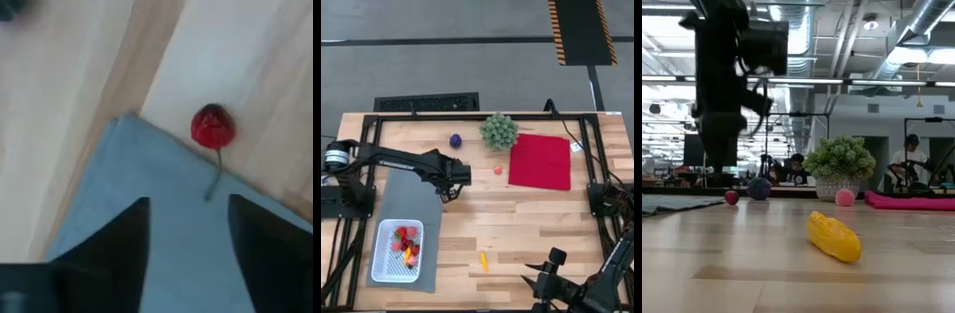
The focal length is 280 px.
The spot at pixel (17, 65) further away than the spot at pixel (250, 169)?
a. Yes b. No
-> a
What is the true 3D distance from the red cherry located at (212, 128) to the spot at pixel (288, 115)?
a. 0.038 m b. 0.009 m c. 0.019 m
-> a
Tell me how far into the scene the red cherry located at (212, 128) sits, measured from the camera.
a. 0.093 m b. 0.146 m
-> b
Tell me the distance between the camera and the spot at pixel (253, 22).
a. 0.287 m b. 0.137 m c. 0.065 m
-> b
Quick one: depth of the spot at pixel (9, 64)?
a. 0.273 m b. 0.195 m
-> b
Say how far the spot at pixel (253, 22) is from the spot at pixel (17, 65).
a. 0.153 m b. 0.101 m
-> a
